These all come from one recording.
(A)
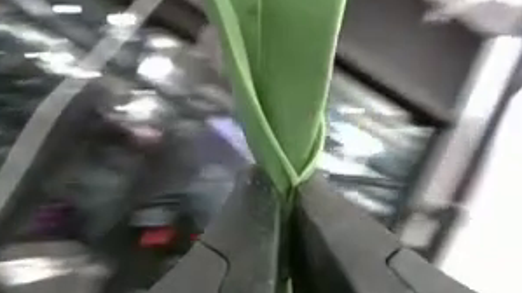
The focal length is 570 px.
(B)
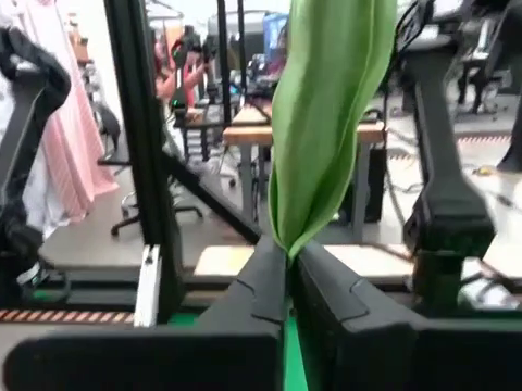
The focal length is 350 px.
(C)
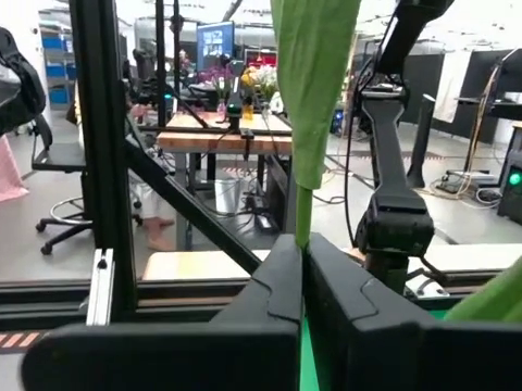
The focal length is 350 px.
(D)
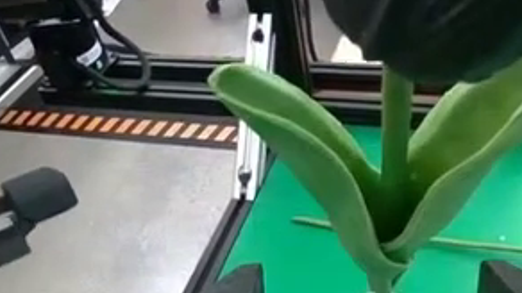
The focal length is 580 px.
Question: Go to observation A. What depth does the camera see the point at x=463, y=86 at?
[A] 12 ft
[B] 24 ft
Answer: A

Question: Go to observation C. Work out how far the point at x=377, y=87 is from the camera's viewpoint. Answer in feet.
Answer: 2 ft.

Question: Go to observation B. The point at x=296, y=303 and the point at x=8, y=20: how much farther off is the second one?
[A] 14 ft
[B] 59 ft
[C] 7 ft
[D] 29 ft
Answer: C

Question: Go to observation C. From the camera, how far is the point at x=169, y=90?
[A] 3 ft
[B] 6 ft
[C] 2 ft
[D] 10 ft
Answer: B

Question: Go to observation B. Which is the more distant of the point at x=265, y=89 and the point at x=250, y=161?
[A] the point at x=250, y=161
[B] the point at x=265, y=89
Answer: B

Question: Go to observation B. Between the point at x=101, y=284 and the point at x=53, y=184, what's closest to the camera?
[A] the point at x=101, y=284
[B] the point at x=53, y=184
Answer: A

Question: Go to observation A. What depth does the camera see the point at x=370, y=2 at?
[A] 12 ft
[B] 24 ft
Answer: A

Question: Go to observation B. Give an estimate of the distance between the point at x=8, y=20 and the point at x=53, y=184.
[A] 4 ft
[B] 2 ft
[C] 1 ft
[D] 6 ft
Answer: A

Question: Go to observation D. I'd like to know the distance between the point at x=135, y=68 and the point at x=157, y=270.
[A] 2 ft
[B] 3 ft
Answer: B

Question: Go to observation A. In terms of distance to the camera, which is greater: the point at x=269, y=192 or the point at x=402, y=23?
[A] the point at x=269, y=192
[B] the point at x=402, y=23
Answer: B

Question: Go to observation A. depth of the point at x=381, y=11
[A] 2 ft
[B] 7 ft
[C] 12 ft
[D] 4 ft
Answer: C

